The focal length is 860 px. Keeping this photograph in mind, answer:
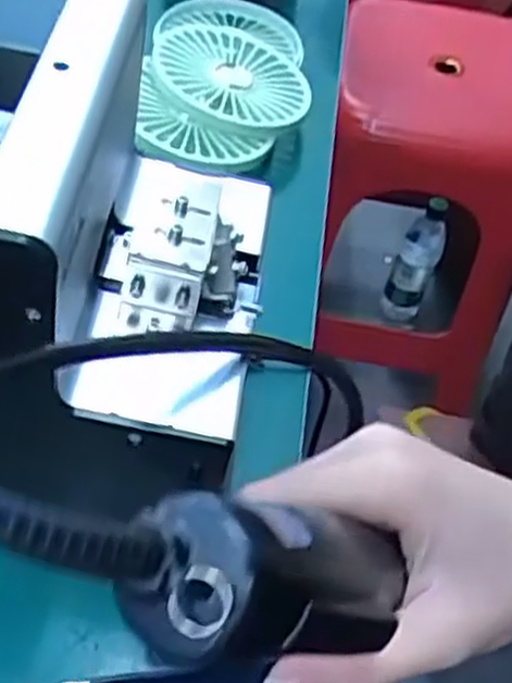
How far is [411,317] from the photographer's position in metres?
1.51

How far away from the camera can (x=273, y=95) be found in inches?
18.82

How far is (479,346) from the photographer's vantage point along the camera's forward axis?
1.34m

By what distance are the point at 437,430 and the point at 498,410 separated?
0.10 metres

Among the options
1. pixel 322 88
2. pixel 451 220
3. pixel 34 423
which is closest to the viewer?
pixel 34 423

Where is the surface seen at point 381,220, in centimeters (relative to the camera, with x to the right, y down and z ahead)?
(19.3, -18.5, 138.9)

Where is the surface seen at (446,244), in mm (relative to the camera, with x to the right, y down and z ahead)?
(298, -149, 1411)

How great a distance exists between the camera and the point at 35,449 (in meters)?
0.26

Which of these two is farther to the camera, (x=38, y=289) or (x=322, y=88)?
(x=322, y=88)

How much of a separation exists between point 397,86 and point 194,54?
0.66m

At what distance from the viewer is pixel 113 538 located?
0.541ft

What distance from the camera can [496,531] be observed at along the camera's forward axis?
0.911 feet

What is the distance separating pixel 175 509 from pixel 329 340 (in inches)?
42.19

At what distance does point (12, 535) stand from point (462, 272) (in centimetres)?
137.1

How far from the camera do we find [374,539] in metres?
0.26

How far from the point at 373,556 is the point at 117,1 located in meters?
0.19

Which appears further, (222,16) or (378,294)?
(378,294)

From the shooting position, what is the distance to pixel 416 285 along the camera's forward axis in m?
1.46

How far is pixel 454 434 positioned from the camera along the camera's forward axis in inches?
49.27

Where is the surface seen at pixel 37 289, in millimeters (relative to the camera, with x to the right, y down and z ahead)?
(-55, -13, 214)

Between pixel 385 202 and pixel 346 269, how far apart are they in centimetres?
13.4

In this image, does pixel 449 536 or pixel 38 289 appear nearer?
pixel 38 289

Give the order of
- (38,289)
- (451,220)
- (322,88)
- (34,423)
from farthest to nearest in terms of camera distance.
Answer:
(451,220), (322,88), (34,423), (38,289)
